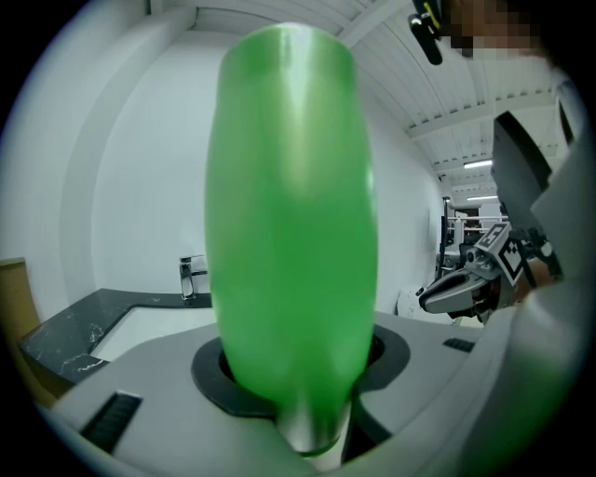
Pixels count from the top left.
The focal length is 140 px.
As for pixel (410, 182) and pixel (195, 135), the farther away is pixel (410, 182).
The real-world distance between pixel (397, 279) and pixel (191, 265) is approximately one hundred seventy-six centimetres.
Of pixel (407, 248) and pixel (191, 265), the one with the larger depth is pixel (407, 248).
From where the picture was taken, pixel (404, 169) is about one hundred forty centimetres away.
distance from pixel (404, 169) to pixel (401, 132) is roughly sixty-eight centimetres
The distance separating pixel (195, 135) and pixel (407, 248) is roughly two hundred eight centimetres.
